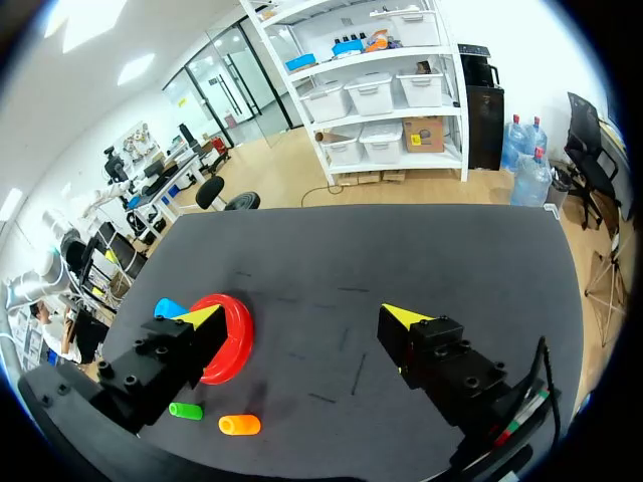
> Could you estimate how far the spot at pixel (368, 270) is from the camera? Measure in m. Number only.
0.31
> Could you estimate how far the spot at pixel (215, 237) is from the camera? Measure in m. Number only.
0.54
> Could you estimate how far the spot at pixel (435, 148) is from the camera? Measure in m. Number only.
1.28
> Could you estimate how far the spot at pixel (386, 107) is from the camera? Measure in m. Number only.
1.07
